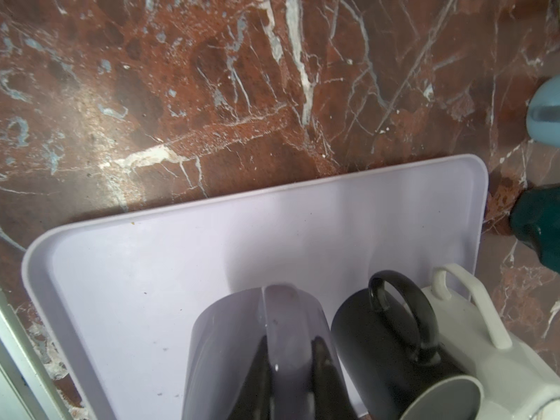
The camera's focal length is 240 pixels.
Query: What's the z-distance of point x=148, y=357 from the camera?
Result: That's 204mm.
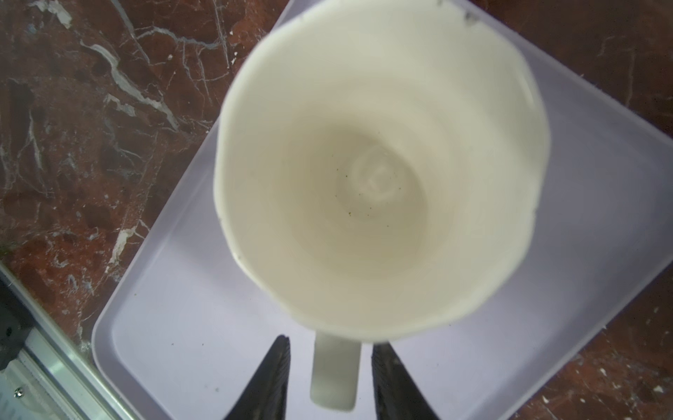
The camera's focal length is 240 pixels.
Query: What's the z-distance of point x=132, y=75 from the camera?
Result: That's 208mm.
